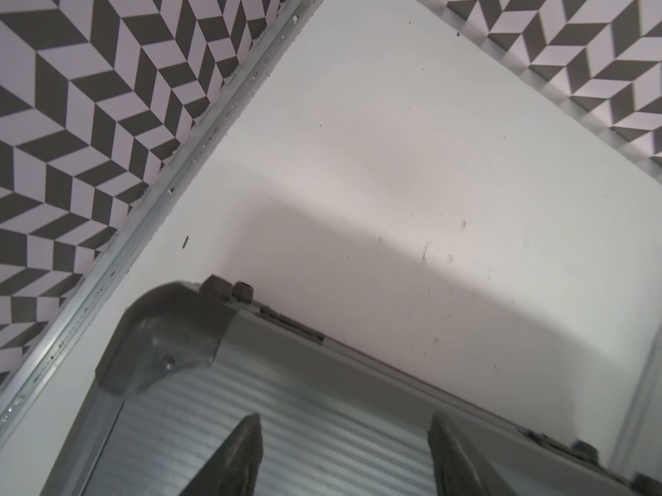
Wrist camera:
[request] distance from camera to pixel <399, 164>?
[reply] Close to 28.1 cm.
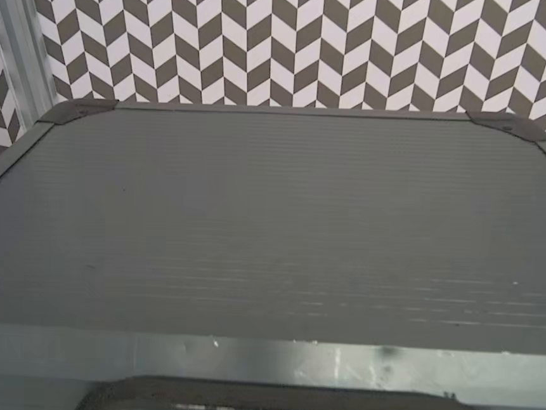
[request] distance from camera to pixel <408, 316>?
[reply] Close to 15.3 cm.
